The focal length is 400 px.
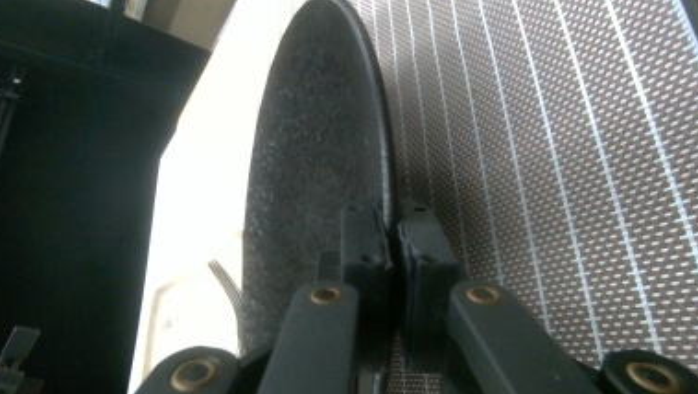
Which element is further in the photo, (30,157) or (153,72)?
(153,72)

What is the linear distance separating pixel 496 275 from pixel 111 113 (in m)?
1.533

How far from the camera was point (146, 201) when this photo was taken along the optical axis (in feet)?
4.589

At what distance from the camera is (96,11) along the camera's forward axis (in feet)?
4.292

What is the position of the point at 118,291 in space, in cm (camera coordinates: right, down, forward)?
(-78.3, 32.3, 134.7)

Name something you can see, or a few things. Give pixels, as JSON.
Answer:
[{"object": "plate", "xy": [312, 166]}]

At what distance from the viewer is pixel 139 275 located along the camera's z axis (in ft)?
4.521

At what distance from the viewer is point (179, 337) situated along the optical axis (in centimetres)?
44.6

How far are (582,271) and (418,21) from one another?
13.8 centimetres

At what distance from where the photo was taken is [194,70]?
4.864ft

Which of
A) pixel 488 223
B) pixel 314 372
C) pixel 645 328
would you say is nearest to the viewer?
pixel 314 372

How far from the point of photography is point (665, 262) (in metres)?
0.095

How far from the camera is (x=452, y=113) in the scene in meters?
0.165

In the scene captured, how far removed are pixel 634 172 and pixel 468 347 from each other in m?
0.076

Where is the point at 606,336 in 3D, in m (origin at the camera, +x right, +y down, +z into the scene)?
(0.067, 0.036, 0.103)

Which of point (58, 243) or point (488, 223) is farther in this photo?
point (58, 243)

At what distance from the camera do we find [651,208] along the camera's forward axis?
0.327 ft

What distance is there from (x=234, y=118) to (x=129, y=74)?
1194mm
